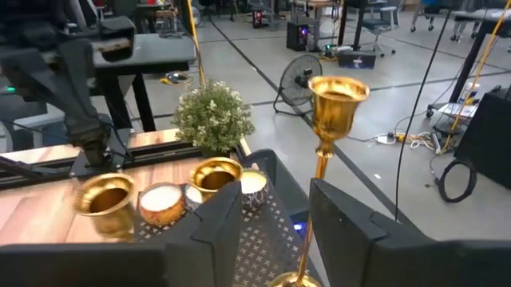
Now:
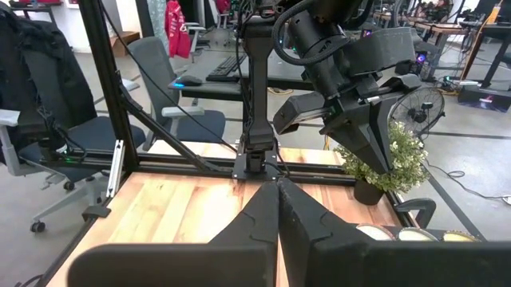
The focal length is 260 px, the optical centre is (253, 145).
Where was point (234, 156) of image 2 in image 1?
[76, 154]
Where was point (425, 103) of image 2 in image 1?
[305, 69]
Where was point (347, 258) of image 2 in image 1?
on the gripper
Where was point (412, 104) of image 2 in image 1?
[297, 72]
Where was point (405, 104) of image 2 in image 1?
[290, 73]
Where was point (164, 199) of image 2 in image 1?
out of view
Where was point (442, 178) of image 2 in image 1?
hidden
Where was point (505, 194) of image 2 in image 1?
[376, 135]
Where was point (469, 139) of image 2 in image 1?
hidden
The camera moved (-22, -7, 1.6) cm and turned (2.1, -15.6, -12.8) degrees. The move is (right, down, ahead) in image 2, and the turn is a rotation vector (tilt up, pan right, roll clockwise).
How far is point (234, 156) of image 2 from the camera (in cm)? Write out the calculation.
Same point in image 1: (76, 154)
Lens distortion: small
With the camera's turn undone = (76, 154) rotated by (-2.1, 15.6, 12.8) degrees = (166, 135)
Shift in x = 166 − 234 = -68 px
Pixels from centre = 166 − 253 = -87 px
Depth = (focal length × move right − pixels from centre × move ahead) / shift = (260 × (-22) − (-87) × 1.6) / (-68) = (-5720 − (-139.2)) / (-68) = -5580.8 / (-68) = 82.1 cm
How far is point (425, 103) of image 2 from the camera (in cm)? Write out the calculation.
Same point in image 1: (305, 69)
Lens distortion: small
With the camera's turn undone = (305, 69) rotated by (-2.1, 15.6, 12.8) degrees = (400, 95)
Shift in x = 400 − 425 = -25 px
Pixels from centre = 400 − 253 = 147 px
Depth = (focal length × move right − pixels from centre × move ahead) / shift = (260 × (-22) − 147 × 1.6) / (-25) = (-5720 − 235.2) / (-25) = -5955.2 / (-25) = 238.2 cm
